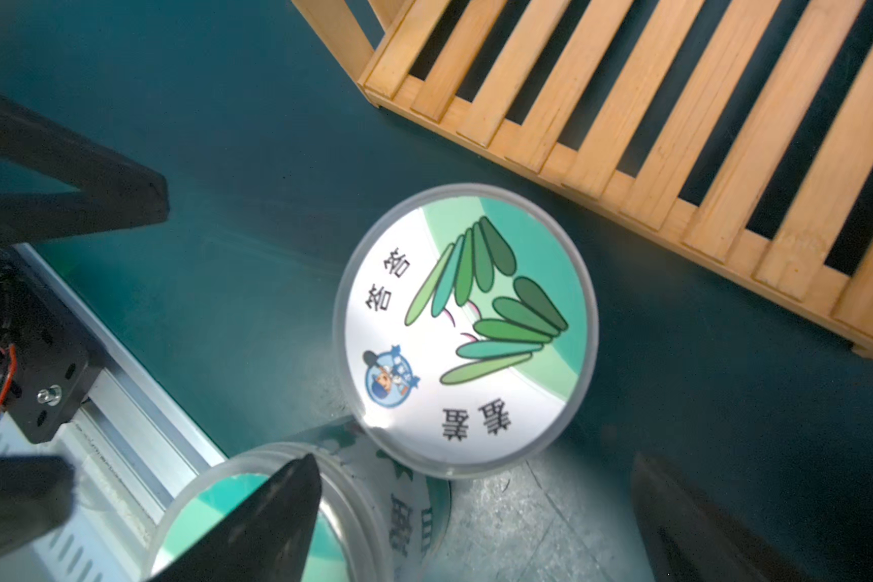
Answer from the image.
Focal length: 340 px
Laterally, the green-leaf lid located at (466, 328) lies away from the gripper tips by two millimetres to the left.
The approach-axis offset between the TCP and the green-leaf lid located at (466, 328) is twenty-seven millimetres.
